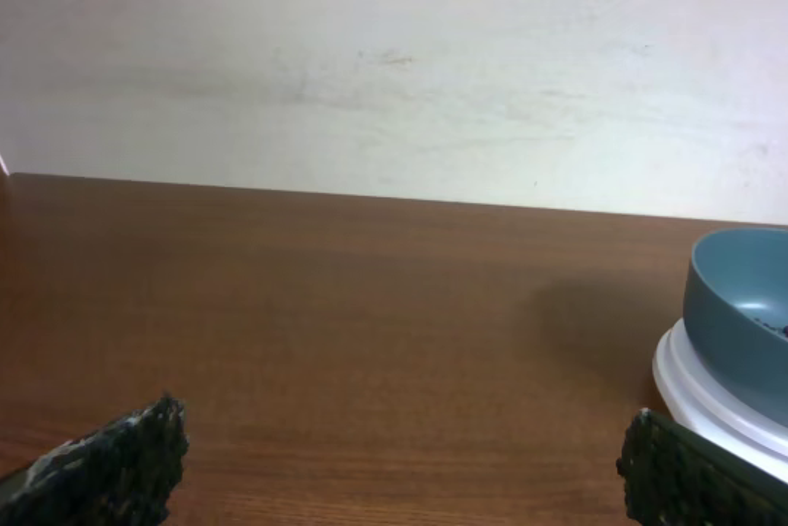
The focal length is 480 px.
Question: Would a 7.6 cm advance of the TCP along its approach vector fall short of the scale at column 734, row 424? (Y/N)
Answer: Y.

Question: Is the scale at column 734, row 424 leftward or rightward of the gripper?
Answer: Right.

